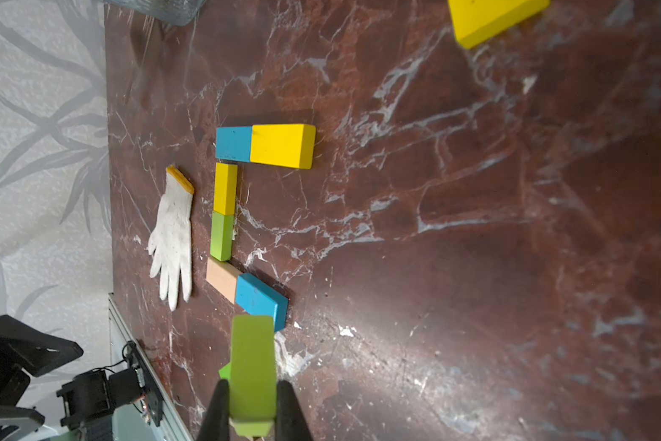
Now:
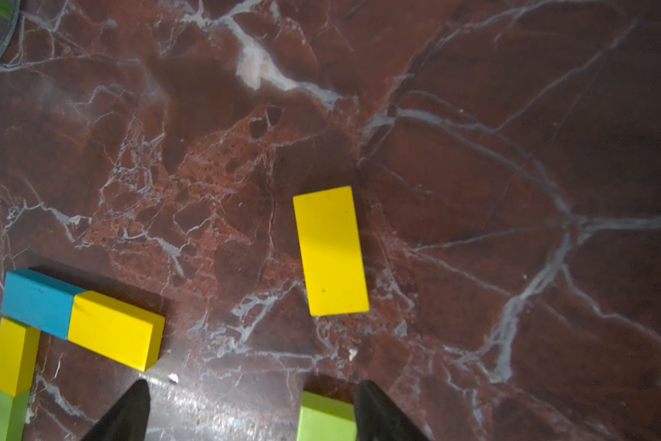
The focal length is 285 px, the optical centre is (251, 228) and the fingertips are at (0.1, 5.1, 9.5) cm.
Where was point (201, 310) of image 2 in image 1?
[346, 107]
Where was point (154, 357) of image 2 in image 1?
[308, 160]
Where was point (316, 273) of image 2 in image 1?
out of view
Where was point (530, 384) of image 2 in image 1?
out of view
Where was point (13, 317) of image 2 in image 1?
[220, 158]
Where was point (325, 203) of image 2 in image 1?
out of view
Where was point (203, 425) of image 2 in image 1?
[350, 215]
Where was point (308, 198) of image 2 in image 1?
out of view
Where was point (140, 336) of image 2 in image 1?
[295, 136]
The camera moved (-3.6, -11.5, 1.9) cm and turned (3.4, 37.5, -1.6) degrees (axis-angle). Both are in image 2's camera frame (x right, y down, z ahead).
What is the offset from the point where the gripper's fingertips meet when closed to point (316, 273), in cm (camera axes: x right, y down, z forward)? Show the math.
Match in image 1: out of view, so can't triangulate
Estimated depth ≈ 15.1 cm
Right of the camera ≈ 3.4 cm
Down from the camera ≈ 2.2 cm
Offset = (right, down, depth) − fingertips = (3.4, 2.2, 15.1) − (0.1, 5.1, 9.5) = (3.3, -2.9, 5.6) cm
Is that point where the fingertips would close? no
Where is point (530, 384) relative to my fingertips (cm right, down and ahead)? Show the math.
Match in image 1: out of view, so can't triangulate
Estimated depth ≈ 14.1 cm
Right of the camera ≈ 13.9 cm
Down from the camera ≈ 7.2 cm
Offset = (right, down, depth) − fingertips = (13.9, 7.2, 14.1) − (0.1, 5.1, 9.5) = (13.8, 2.1, 4.6) cm
Is that point where the fingertips would close? no
